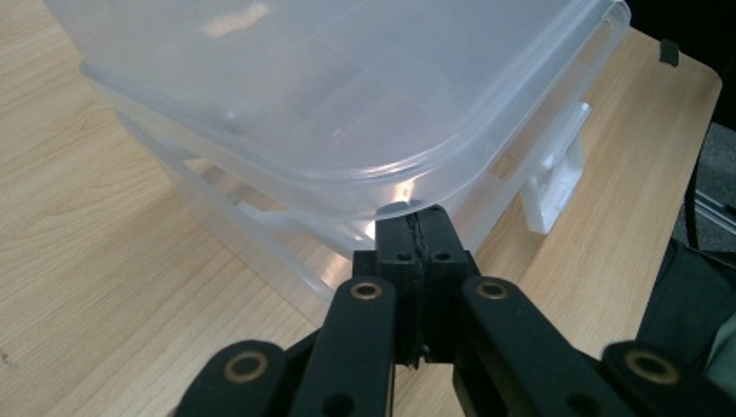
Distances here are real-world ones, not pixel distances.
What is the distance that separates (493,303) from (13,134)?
35.7 cm

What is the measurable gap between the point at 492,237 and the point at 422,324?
0.727ft

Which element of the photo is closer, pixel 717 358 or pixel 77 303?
pixel 77 303

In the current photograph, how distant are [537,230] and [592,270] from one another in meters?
0.089

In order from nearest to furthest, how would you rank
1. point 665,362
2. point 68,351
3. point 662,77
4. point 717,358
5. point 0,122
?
point 665,362, point 68,351, point 0,122, point 717,358, point 662,77

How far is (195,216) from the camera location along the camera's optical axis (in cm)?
26.0

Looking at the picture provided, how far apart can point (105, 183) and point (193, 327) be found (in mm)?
127

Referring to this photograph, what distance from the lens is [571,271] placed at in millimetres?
281

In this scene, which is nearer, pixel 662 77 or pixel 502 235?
pixel 502 235

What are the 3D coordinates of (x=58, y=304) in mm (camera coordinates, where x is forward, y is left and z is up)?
(223, 185, -57)

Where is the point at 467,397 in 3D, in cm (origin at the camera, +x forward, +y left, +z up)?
(7.2, -1.9, -3.6)

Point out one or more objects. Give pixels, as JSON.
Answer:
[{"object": "box", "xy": [304, 105]}]

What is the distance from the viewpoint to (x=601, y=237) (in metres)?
0.299

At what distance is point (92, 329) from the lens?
21.9 centimetres

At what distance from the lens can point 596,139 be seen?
353mm

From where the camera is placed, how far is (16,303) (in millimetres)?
221

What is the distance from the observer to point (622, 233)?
0.995 ft

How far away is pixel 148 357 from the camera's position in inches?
8.50
